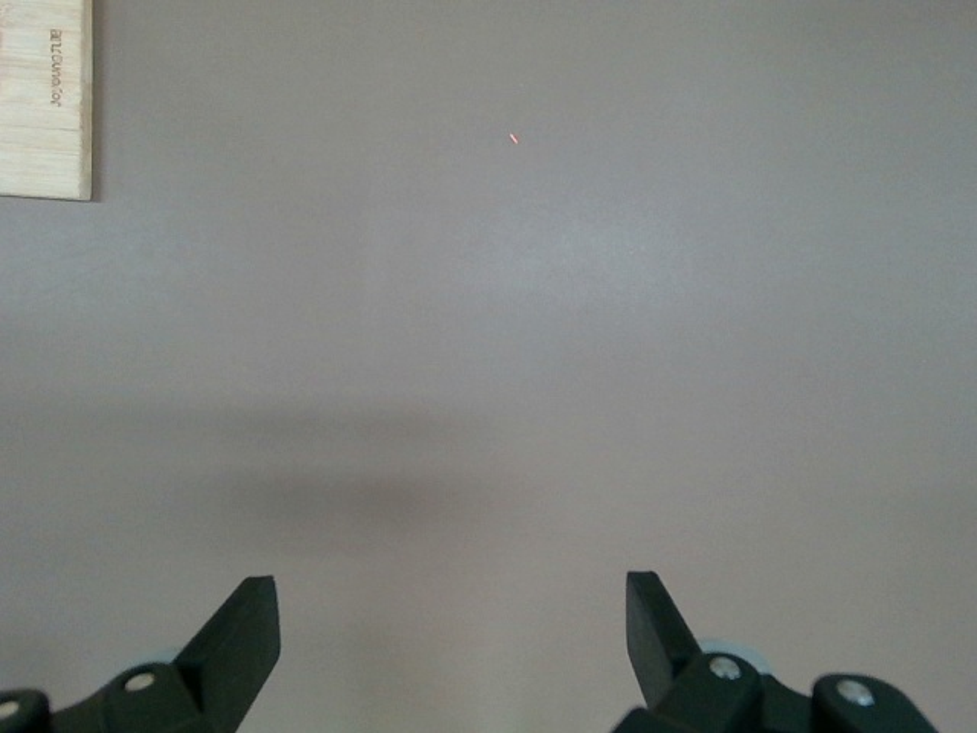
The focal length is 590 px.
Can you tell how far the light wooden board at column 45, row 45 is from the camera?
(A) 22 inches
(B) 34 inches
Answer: A
